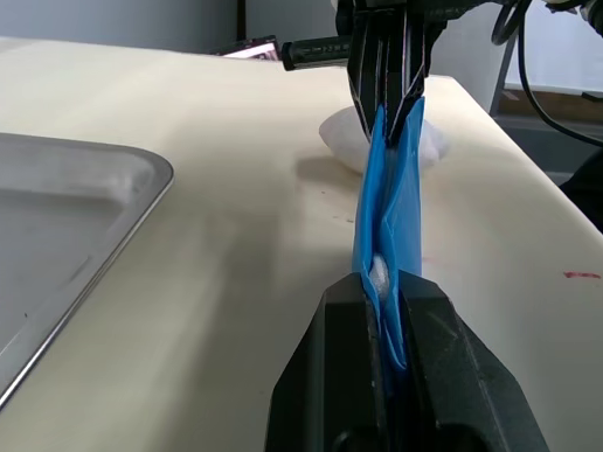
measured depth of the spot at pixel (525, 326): 7.7 inches
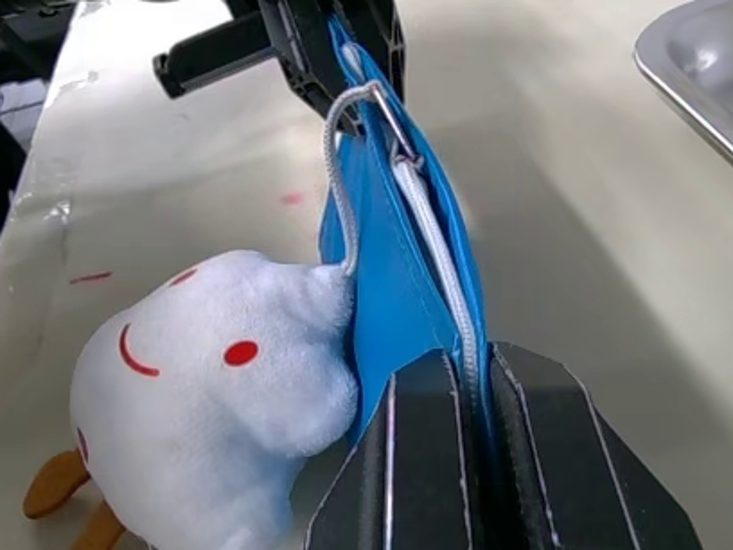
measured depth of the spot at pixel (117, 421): 6.1 inches
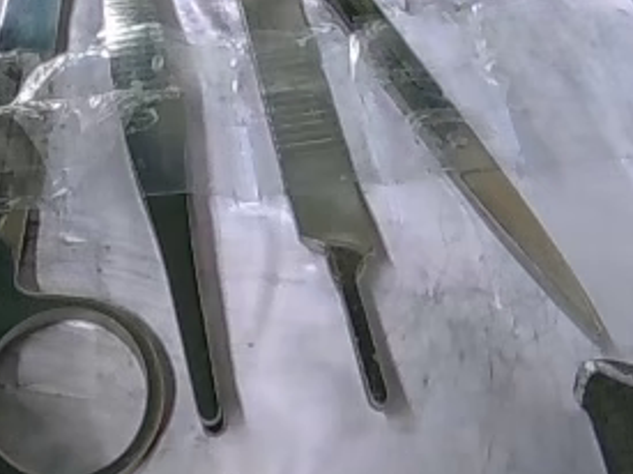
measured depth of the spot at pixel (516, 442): 3.9 inches
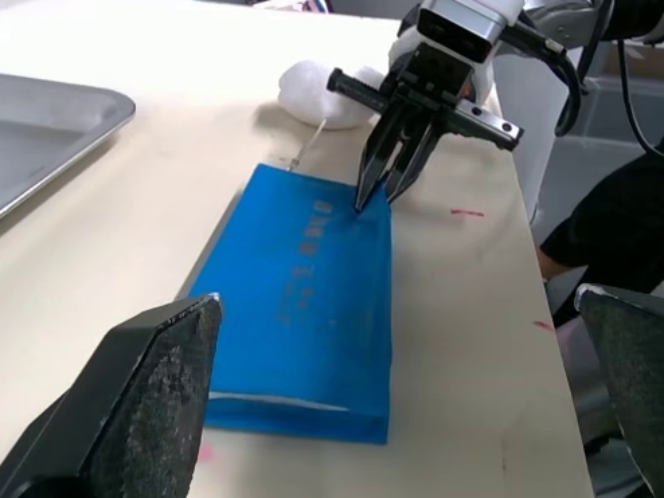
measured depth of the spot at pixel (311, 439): 7.2 inches
